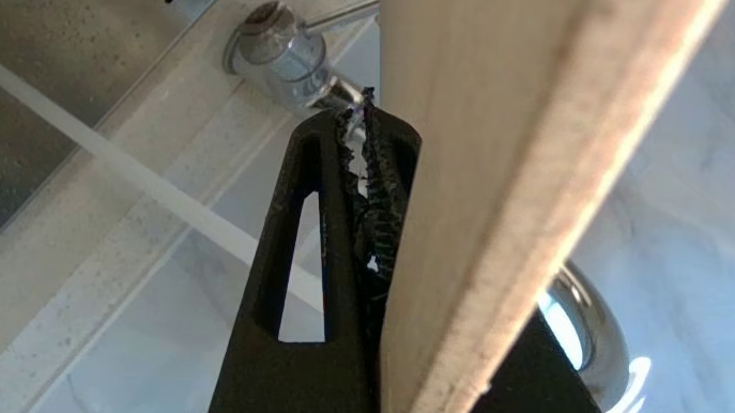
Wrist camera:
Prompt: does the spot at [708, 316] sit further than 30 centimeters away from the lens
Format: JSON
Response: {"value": true}

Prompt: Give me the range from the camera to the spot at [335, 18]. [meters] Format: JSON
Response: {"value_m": 0.583}

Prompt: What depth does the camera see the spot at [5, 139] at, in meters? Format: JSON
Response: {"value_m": 0.448}

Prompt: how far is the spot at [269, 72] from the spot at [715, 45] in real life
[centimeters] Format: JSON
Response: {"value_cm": 39.9}

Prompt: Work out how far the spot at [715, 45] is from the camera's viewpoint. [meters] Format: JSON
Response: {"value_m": 0.621}

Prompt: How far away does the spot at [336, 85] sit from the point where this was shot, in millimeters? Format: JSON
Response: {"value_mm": 515}

